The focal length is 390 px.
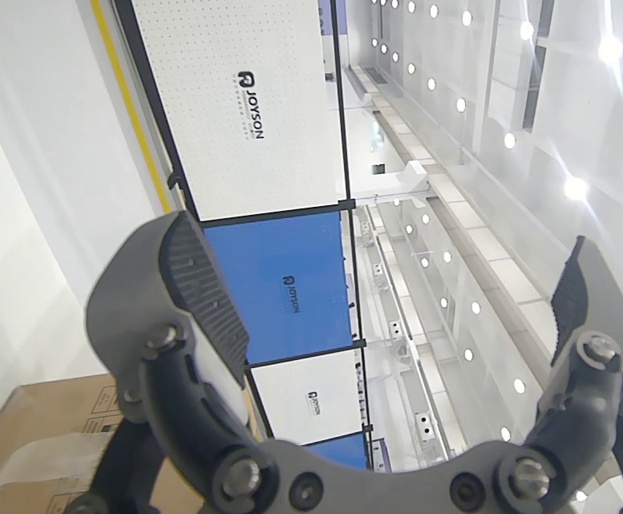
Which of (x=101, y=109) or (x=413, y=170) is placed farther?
(x=413, y=170)

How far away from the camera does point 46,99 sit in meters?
1.57

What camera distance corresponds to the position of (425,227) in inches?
437.94

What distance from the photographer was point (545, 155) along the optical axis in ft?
26.60

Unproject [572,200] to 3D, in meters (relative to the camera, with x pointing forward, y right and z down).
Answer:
(7.620, 5.826, -1.221)

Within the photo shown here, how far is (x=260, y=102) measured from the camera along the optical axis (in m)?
2.29

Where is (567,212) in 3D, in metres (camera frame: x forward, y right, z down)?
(7.841, 5.829, -0.970)

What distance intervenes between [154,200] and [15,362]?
2049 mm

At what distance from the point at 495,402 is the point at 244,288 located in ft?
28.56

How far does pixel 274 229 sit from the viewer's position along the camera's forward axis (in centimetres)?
281.9

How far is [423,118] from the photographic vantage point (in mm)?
12487

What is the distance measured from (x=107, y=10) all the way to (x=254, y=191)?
4.032 feet

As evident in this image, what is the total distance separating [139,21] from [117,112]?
1.649 ft

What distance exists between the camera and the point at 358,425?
4.29m

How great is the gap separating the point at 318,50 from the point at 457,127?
1041.8 cm

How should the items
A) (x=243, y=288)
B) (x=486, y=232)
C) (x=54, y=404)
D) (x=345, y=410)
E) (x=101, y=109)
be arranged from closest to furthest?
1. (x=54, y=404)
2. (x=101, y=109)
3. (x=243, y=288)
4. (x=345, y=410)
5. (x=486, y=232)

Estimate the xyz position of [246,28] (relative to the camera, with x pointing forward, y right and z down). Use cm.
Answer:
(205.8, -36.4, -123.9)

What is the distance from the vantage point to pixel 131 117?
219.3 cm

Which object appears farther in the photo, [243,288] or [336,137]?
[243,288]

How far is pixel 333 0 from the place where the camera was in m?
1.97

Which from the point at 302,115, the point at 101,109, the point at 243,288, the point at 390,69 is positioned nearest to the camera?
the point at 101,109

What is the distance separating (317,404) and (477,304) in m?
7.07

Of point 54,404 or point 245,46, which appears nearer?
point 54,404
